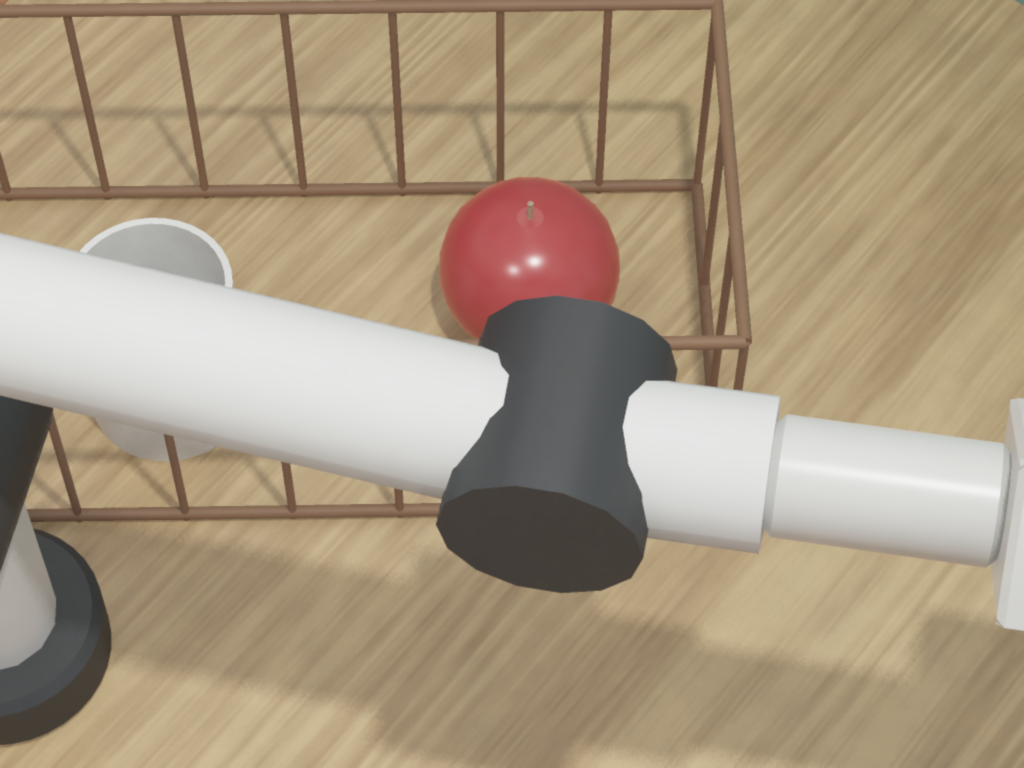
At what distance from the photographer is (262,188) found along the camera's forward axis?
116.6cm

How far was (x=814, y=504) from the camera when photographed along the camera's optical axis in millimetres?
783

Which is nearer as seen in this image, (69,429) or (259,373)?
(259,373)

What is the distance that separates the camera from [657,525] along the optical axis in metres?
0.793

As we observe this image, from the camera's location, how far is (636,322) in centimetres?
80.6

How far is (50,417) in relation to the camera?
932 millimetres

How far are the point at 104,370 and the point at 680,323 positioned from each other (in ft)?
1.326

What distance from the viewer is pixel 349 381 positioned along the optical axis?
2.583 feet

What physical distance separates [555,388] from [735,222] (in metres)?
0.233

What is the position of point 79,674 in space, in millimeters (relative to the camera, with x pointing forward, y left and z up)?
(1004, 177, -119)

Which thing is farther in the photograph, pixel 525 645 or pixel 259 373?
pixel 525 645

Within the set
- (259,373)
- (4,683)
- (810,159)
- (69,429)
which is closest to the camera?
(259,373)

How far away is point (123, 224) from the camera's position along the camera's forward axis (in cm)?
105.7

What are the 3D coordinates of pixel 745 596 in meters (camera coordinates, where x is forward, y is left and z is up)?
(1.057, -0.100, -0.091)

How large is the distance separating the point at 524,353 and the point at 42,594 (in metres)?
0.285

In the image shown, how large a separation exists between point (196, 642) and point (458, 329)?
19.4cm

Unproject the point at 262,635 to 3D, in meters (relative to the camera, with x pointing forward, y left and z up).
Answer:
(1.046, 0.106, -0.107)

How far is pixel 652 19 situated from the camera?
4.042 ft

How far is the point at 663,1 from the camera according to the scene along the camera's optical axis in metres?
1.059

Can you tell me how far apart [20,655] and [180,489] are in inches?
4.07

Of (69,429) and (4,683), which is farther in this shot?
(69,429)

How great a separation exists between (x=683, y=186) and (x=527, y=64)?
109mm

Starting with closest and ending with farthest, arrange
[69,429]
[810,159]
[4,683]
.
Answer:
1. [4,683]
2. [69,429]
3. [810,159]
